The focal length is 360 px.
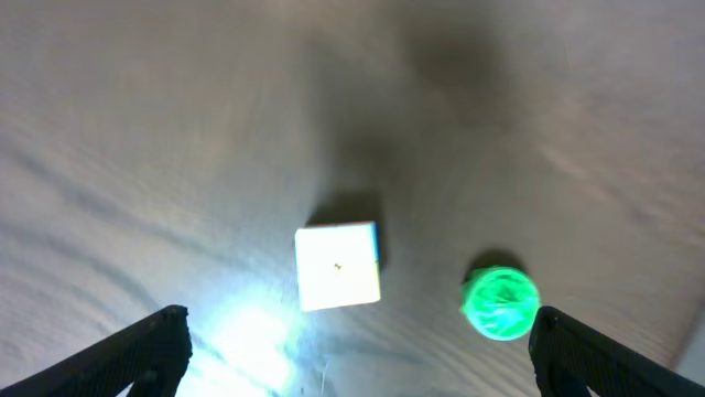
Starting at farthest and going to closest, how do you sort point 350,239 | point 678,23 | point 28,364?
1. point 678,23
2. point 28,364
3. point 350,239

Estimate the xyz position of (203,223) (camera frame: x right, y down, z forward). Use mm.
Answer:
(-117, 19, 275)

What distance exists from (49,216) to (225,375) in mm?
180

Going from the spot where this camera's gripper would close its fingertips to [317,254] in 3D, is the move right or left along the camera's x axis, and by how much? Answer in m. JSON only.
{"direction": "left", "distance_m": 0.023}

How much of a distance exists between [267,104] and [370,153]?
0.298ft

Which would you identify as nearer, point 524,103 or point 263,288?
point 263,288

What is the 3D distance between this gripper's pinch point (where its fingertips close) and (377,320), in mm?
193

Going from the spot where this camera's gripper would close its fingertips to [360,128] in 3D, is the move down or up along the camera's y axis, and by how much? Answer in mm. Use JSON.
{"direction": "up", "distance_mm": 90}

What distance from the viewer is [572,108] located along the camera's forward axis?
297 millimetres

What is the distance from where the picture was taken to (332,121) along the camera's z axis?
28.5cm

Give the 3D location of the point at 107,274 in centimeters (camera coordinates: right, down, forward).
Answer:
(-18.8, 5.7, 26.8)

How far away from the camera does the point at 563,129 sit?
296mm

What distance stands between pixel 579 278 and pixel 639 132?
134mm

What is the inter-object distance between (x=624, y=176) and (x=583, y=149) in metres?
0.042

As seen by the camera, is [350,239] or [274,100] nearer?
[350,239]

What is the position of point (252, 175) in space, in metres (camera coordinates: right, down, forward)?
(-0.080, -0.018, 0.279)

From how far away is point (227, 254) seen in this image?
0.274m

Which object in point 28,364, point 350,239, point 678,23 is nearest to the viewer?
point 350,239

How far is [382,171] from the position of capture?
0.285m

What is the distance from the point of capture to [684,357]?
0.950ft

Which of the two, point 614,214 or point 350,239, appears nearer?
point 350,239

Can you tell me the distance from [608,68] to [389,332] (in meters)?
0.287

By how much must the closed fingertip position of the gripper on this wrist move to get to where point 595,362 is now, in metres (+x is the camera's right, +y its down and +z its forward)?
(0.048, -0.001, -0.025)

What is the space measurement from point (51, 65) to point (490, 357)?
413 millimetres

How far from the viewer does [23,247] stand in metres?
0.266

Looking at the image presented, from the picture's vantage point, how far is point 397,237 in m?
0.283

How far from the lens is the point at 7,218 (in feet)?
0.873
